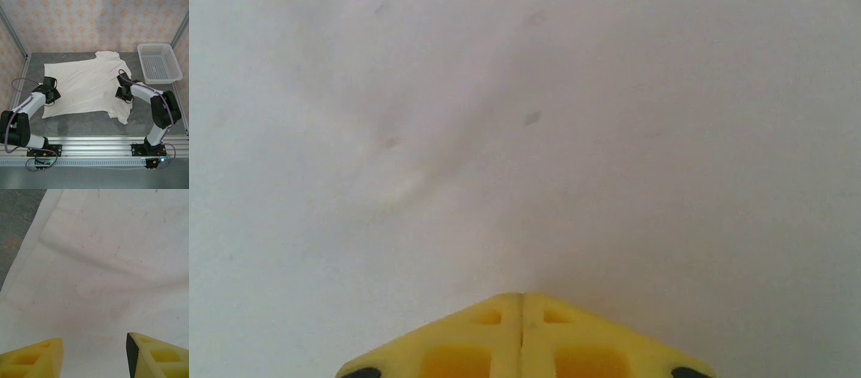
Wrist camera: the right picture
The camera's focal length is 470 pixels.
How far does the TCP still need to travel forward to reach the level of the cloth at [532, 32] (inches)? Leave out the unit.
Answer: 1.5
What two moves in the plane perpendicular to the gripper's axis would put the TCP in line with the cloth at [532, 32] (inches)? Leave out the unit. Count right and down as positive.
Answer: [+0.1, -1.9]
